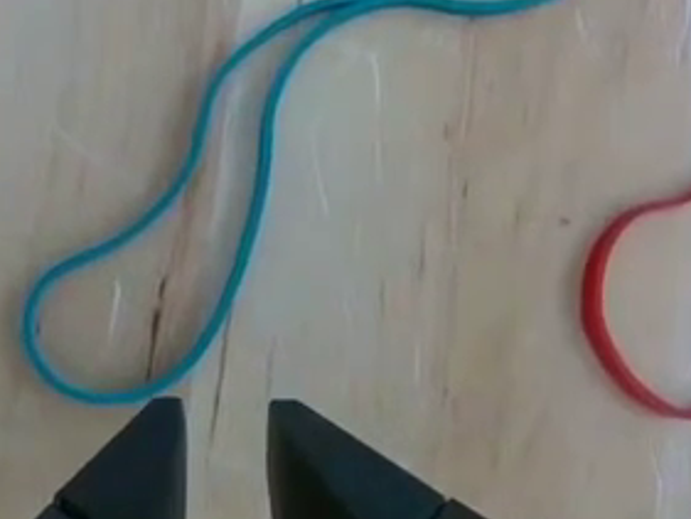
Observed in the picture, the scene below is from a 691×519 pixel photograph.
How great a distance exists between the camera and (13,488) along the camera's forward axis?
0.12m

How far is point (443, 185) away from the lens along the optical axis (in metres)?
0.16

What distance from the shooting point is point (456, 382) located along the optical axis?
0.15m

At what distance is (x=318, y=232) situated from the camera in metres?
0.15

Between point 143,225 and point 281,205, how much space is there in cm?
2.5

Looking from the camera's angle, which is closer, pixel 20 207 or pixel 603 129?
pixel 20 207

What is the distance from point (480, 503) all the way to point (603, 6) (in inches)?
3.86

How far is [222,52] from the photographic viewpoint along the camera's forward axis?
145 mm

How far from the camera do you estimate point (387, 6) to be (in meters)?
0.16

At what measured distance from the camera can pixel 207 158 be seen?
0.14m

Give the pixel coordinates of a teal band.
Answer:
[232,138]

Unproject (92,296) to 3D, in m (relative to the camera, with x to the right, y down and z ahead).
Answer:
(-0.043, 0.006, 0.132)

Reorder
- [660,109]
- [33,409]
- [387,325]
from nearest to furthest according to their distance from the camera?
[33,409]
[387,325]
[660,109]

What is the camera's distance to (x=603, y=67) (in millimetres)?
170

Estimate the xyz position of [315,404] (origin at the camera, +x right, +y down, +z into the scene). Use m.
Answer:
(-0.006, 0.026, 0.142)

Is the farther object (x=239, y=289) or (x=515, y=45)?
(x=515, y=45)

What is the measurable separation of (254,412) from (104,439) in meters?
0.03

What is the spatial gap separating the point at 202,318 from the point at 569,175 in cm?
7.5
